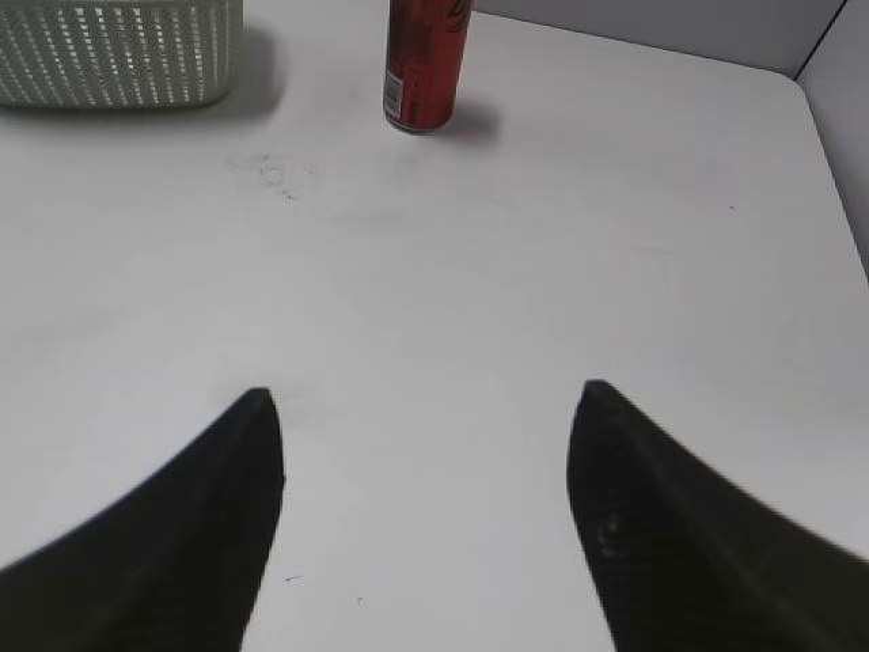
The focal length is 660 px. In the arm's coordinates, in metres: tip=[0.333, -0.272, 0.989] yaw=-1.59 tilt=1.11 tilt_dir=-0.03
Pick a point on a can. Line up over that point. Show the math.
Can: pixel (427, 27)
Going straight down, the gripper lands: below the picture
Error right in the picture ≈ 0.007 m
Error up in the picture ≈ 0.359 m
Picture right, in the arm's axes = (cos(yaw), sin(yaw)) = (cos(-1.59), sin(-1.59)) = (-0.019, -1.000)
Picture up, in the arm's axes = (-sin(yaw), cos(yaw)) = (1.000, -0.019)
Move = error right × picture right + error up × picture up = 0.007 × (-0.019, -1.000) + 0.359 × (1.000, -0.019) = (0.359, -0.014) m
Goal = tip + move = (0.333, -0.272) + (0.359, -0.014) = (0.692, -0.286) m
Length of the move = √(0.359² + (-0.014)²) = 0.359 m
Lined up to begin with (within 0.02 m)? 0.359 ≥ 0.02, so no
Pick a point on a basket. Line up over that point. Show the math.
Basket: pixel (71, 53)
Going straight down, the gripper lands: below the picture
Error right in the picture ≈ -0.219 m
Error up in the picture ≈ 0.340 m
Picture right, in the arm's axes = (cos(yaw), sin(yaw)) = (cos(-1.59), sin(-1.59)) = (-0.019, -1.000)
Picture up, in the arm's axes = (-sin(yaw), cos(yaw)) = (1.000, -0.019)
Move = error right × picture right + error up × picture up = -0.219 × (-0.019, -1.000) + 0.340 × (1.000, -0.019) = (0.344, 0.213) m
Goal = tip + move = (0.333, -0.272) + (0.344, 0.213) = (0.677, -0.059) m
Length of the move = √(0.344² + 0.213²) = 0.405 m
Lined up to begin with (within 0.02 m)? 0.405 ≥ 0.02, so no
